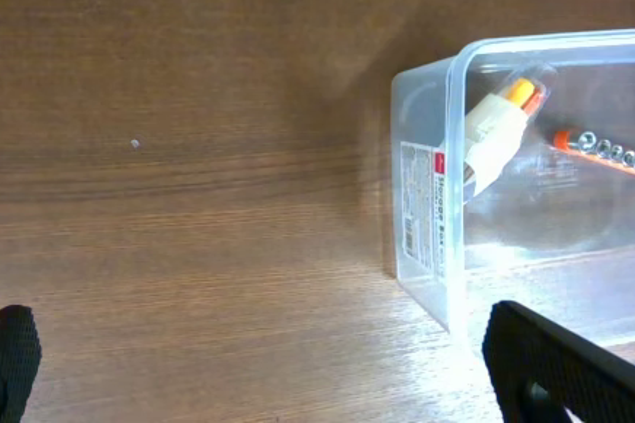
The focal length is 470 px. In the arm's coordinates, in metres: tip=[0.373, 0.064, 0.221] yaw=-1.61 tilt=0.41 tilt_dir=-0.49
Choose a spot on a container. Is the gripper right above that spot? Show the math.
Container: at (581, 241)
Where the gripper would land: (199, 180)
Offset right in the picture ~ 0.318 m
Offset up in the picture ~ -0.056 m
Picture right, in the arm's axes = (cos(yaw), sin(yaw)) = (cos(-1.61), sin(-1.61)) = (-0.039, -0.999)
Picture up, in the arm's axes = (-sin(yaw), cos(yaw)) = (0.999, -0.039)
Move = offset right * picture right + offset up * picture up = 0.318 * (-0.039, -0.999) + (-0.056) * (0.999, -0.039) = (-0.068, -0.315) m
Goal = tip + move = (0.373, 0.064) + (-0.068, -0.315) = (0.305, -0.251) m
Distance to move = sqrt((-0.068)**2 + (-0.315)**2) = 0.322 m
Lined up (within 0.02 m)? 0.322 >= 0.02, so no
